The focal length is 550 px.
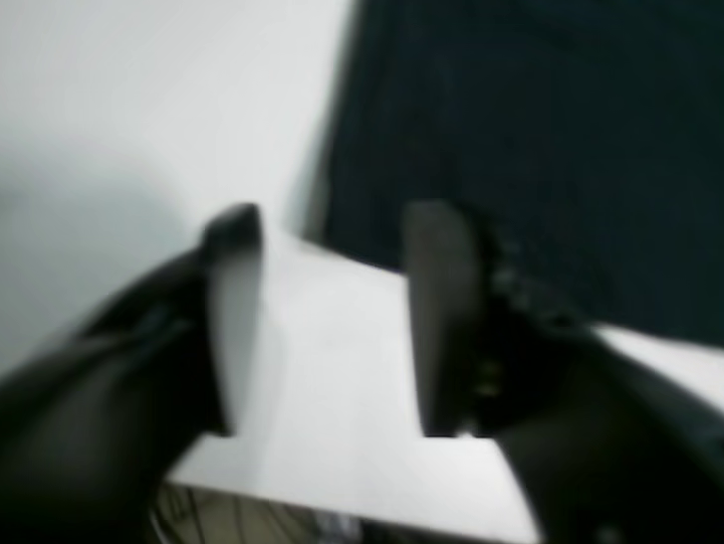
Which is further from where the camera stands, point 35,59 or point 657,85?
point 657,85

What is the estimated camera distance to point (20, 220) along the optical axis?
0.145 metres

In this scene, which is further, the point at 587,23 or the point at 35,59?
the point at 587,23

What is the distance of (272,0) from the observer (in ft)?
0.572

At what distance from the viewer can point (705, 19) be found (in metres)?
0.246

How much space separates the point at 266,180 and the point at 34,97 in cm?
6.9

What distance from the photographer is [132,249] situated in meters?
0.153

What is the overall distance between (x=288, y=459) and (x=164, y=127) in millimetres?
106

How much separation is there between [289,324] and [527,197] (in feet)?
0.341

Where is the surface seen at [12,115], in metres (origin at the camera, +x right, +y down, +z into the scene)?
(-0.098, -0.044, 0.147)

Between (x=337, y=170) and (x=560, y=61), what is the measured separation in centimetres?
11.0

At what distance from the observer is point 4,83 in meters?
0.147

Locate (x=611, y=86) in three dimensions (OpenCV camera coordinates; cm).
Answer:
(10.3, -7.7, 22.5)

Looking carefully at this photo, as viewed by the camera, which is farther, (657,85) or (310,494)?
(657,85)

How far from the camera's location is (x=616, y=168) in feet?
0.730

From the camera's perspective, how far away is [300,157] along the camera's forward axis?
0.569 ft

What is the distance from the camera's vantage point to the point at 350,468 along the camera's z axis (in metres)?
0.170

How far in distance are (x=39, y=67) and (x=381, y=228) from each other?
112 millimetres

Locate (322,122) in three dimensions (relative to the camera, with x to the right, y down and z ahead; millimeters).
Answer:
(-13, -49, 177)

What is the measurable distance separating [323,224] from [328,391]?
0.171ft

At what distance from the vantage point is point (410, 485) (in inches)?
6.89
